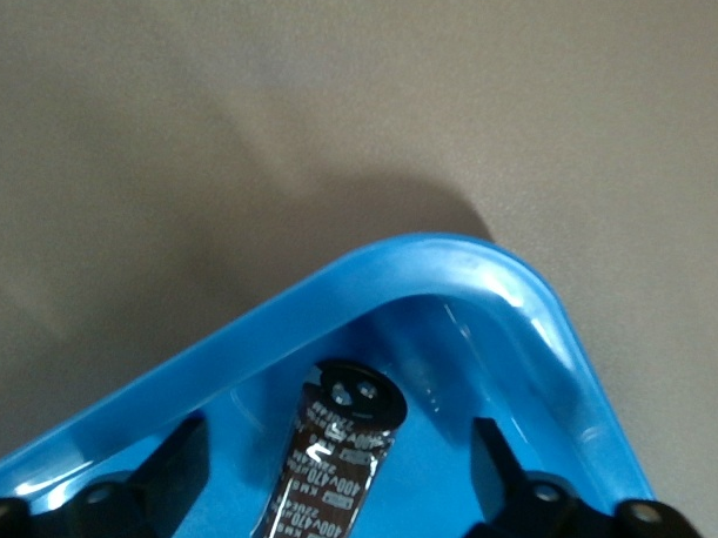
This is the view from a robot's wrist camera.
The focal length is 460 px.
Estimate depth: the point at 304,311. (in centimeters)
9.8 centimeters
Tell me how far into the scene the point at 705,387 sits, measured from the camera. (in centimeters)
14.7 centimeters
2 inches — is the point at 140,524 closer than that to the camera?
No
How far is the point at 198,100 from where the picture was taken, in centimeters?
11.3 centimeters
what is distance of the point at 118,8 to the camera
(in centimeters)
10.5 centimeters
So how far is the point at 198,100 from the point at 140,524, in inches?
3.7 inches
